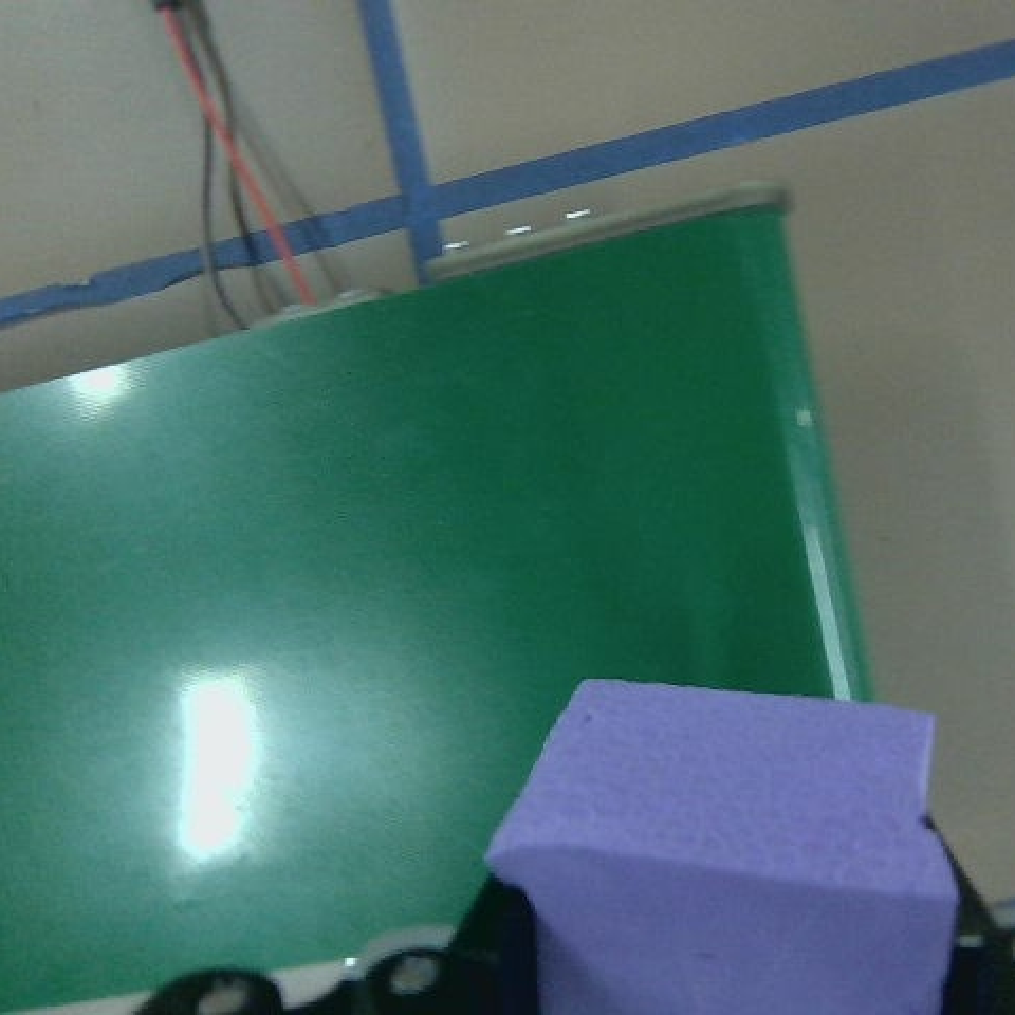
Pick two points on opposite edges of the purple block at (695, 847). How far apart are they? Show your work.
Actual size: about 5.9 cm
Edges: (491, 847), (939, 847)
Size in pixels = 939 - 491 = 448 px
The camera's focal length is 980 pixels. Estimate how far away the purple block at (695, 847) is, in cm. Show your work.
Distance from the camera = focal length * actual size / size in pixels = 980 * 5.9 / 448 = 12.9 cm
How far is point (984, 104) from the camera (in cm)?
28.6
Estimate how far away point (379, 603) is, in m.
0.23
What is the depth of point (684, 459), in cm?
22.5
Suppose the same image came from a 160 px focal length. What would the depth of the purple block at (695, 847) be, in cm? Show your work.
Distance from the camera = focal length * actual size / size in pixels = 160 * 5.9 / 448 = 2.1 cm
